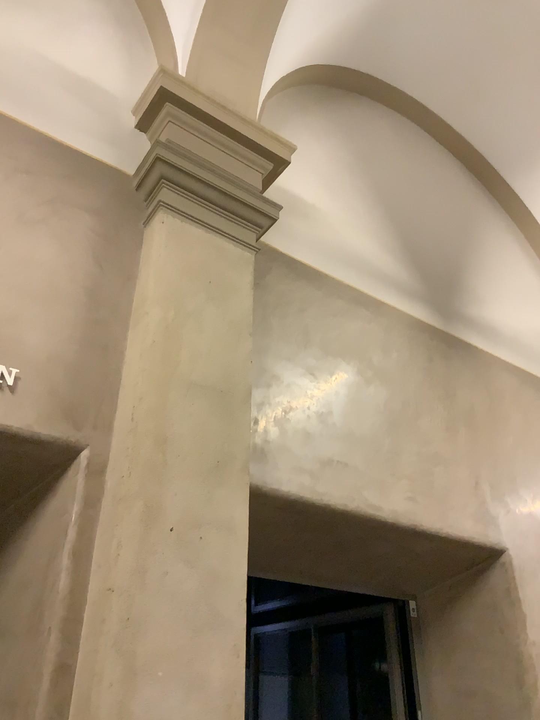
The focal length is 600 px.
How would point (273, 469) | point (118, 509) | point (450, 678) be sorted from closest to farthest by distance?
point (118, 509) → point (273, 469) → point (450, 678)

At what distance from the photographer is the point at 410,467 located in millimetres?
3350

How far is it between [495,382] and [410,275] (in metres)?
0.97

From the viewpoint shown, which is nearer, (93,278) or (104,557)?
(104,557)

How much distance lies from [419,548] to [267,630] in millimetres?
1726

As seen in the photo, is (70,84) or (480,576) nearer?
(70,84)

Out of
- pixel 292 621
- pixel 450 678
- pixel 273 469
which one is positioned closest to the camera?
pixel 273 469

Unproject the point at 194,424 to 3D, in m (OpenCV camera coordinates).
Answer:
(-0.30, 0.29, 2.40)

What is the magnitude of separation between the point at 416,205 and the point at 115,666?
3999 millimetres

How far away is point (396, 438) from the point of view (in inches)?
133

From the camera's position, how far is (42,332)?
2.37 m

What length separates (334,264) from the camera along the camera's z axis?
12.4 feet

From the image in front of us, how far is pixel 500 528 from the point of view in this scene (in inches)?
140

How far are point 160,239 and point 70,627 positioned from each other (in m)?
1.64

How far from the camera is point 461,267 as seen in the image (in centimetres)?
484

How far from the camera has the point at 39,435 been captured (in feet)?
7.19

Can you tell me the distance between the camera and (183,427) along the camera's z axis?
2350 mm

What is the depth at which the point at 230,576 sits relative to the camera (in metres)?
2.18

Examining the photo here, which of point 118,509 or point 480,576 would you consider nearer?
point 118,509

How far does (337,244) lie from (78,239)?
1.79m

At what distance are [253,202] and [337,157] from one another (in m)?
1.54

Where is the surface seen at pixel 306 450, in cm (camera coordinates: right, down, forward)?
(19, 48, 295)

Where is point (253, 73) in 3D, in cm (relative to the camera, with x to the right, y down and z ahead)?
(-10, -171, 367)
